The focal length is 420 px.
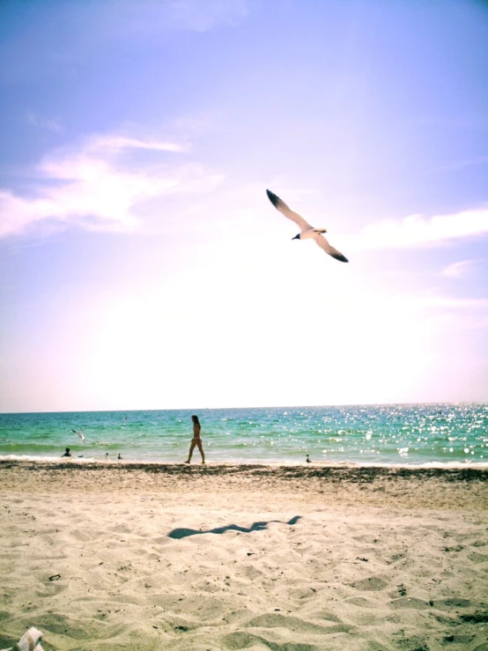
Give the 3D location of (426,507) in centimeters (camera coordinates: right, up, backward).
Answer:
(345, -344, -784)

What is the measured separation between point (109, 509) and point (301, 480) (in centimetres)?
588

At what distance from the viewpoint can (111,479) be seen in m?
11.6

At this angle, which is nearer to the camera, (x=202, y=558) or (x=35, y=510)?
(x=202, y=558)

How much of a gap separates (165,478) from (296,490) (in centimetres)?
394

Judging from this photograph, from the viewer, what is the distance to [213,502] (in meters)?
8.23

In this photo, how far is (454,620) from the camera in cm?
327

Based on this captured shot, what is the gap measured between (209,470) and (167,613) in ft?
32.8

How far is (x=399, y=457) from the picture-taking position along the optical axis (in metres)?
20.8

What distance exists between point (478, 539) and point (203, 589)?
11.5 ft

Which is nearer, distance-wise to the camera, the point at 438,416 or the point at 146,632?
the point at 146,632

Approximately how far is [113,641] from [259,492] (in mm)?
6971

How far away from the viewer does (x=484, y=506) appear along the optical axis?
7855mm

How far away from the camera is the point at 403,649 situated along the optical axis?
9.55 ft

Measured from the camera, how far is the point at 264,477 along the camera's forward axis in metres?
11.8

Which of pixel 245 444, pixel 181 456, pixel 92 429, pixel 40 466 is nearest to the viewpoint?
pixel 40 466

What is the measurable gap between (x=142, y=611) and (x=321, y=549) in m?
2.27

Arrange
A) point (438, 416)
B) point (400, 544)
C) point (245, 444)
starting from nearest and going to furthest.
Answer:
point (400, 544), point (245, 444), point (438, 416)

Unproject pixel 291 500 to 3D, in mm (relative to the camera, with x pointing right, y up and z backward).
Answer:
(981, -3649, -8641)

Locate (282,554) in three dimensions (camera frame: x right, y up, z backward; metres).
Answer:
(0.43, -2.58, -4.67)

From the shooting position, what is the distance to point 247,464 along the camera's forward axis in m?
14.7

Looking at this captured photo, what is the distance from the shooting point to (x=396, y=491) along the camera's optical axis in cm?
964

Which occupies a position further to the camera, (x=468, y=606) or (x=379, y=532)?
(x=379, y=532)
